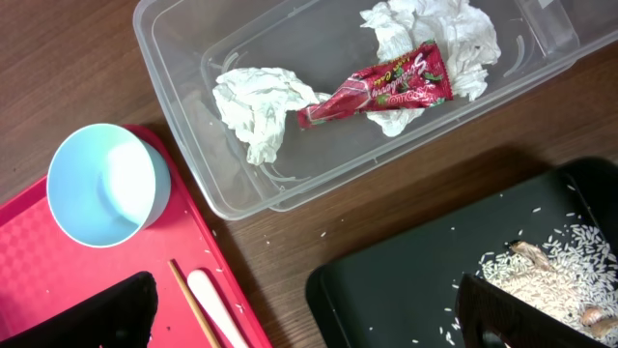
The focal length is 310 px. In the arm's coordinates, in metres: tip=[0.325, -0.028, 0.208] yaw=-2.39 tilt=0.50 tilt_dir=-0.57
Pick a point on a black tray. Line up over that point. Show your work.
Black tray: at (380, 294)
Spot straight below the gripper: (336, 220)
Gap right in the image ≈ 0.042 m
Gap up in the image ≈ -0.069 m
Image right, in the arm's axes = (cos(yaw), sin(yaw)) = (cos(-2.39), sin(-2.39)) = (-0.731, -0.683)
Image up, in the arm's axes = (-sin(yaw), cos(yaw)) = (0.683, -0.731)
Move = gap right × image right + gap up × image up = 0.042 × (-0.731, -0.683) + (-0.069) × (0.683, -0.731) = (-0.078, 0.022) m
Target = tip + move = (0.325, -0.028) + (-0.078, 0.022) = (0.247, -0.006) m
Distance to move = √((-0.078)² + 0.022²) = 0.081 m
Already lined up (within 0.02 m)? 0.081 ≥ 0.02, so no
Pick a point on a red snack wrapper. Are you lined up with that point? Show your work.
Red snack wrapper: at (404, 83)
Spot straight below the gripper: (336, 220)
Gap right in the image ≈ 0.060 m
Gap up in the image ≈ 0.122 m
Image right, in the arm's axes = (cos(yaw), sin(yaw)) = (cos(-2.39), sin(-2.39)) = (-0.731, -0.683)
Image up, in the arm's axes = (-sin(yaw), cos(yaw)) = (0.683, -0.731)
Move = gap right × image right + gap up × image up = 0.060 × (-0.731, -0.683) + 0.122 × (0.683, -0.731) = (0.039, -0.130) m
Target = tip + move = (0.325, -0.028) + (0.039, -0.130) = (0.364, -0.158) m
Distance to move = √(0.039² + (-0.130)²) = 0.136 m
Lined up (within 0.02 m)? 0.136 ≥ 0.02, so no
